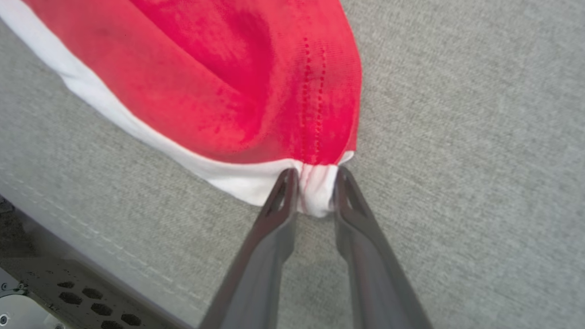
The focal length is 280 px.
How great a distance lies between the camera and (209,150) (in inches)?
3.68

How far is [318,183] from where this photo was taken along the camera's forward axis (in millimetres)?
91

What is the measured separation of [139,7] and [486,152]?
13.0cm

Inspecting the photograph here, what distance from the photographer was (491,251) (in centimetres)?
9.2

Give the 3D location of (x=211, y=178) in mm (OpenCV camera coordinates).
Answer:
(-28, 5, 102)

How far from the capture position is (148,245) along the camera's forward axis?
108 millimetres

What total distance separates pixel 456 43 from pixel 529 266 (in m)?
0.082

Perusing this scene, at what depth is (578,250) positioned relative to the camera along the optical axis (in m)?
0.089

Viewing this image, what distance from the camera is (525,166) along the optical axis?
9.4cm

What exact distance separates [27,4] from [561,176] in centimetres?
20.2

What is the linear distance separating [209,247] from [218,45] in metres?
0.070

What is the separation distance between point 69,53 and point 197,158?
0.201ft

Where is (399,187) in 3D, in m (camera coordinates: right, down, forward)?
(0.037, 0.008, 0.097)

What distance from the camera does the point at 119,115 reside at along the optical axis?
101 millimetres

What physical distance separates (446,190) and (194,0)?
0.350ft

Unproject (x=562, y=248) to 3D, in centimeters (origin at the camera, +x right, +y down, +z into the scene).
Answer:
(9.1, 2.9, 9.0)

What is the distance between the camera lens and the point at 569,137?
0.093m

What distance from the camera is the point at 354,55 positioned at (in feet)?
0.307
